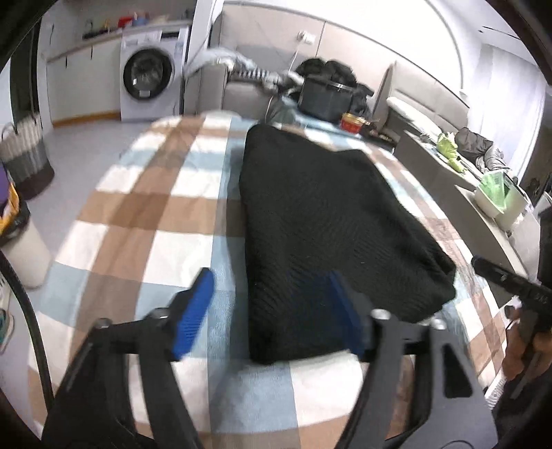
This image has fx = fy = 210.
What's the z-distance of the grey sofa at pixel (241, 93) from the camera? 155.7cm
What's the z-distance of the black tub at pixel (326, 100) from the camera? 107.8cm
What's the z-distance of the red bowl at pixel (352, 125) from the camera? 109.4cm
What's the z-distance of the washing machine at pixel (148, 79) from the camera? 144.0cm
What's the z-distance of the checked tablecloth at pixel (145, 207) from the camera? 24.6cm
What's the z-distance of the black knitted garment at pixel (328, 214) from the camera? 30.7cm
